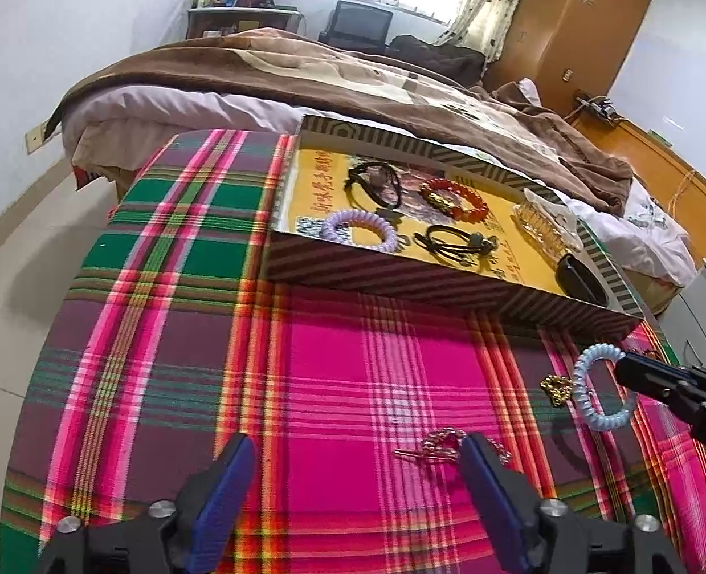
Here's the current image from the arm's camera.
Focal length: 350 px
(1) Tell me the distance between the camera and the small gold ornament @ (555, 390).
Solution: 19.4cm.
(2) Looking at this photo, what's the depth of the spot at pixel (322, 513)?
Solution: 11.6cm.
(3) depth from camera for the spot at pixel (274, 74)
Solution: 74.7cm.
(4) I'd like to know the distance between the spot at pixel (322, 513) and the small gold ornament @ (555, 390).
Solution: 16.6cm.
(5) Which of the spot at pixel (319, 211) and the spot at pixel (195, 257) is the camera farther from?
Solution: The spot at pixel (319, 211).
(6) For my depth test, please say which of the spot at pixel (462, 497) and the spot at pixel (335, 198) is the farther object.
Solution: The spot at pixel (335, 198).
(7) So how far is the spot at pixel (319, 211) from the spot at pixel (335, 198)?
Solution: 2.7cm.
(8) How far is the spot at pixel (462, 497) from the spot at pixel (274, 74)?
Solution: 91.7cm.
